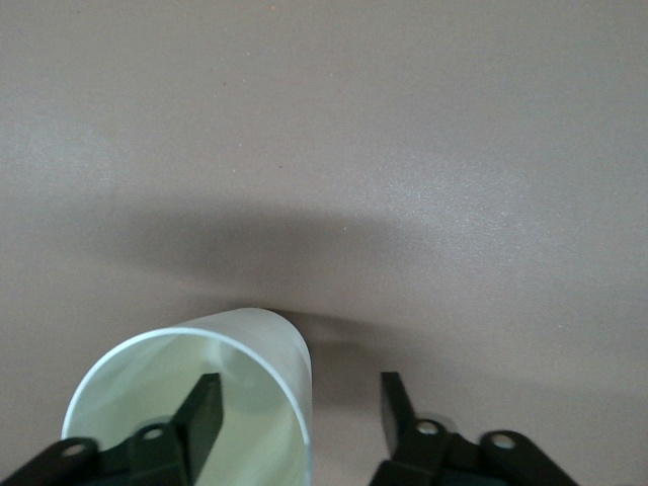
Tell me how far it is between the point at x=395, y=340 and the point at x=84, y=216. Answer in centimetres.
approximately 17 centimetres

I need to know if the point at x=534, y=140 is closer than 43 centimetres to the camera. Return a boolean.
true

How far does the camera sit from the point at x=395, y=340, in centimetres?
approximately 19 centimetres

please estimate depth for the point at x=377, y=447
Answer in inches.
approximately 7 inches

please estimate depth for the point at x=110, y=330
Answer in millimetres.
approximately 196 millimetres

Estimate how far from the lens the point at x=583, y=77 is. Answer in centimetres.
approximately 18 centimetres

